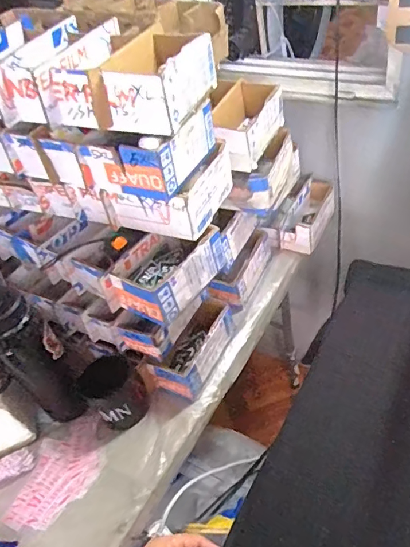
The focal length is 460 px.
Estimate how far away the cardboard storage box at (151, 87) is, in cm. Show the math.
Endpoints: (100, 77), (217, 77)
Physical size ≈ 15.7 cm
Size in pixels = 217 - 100 = 117 px
Depth = focal length * physical size / size in pixels = 460 * 15.7 / 117 = 61.7 cm
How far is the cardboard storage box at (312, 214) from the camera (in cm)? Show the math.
Endpoints: (329, 182), (285, 250)
Physical size ≈ 17.9 cm
Size in pixels = sqrt((329 - 285)^2 + (250 - 182)^2) = 81 px
Depth = focal length * physical size / size in pixels = 460 * 17.9 / 81 = 101.7 cm
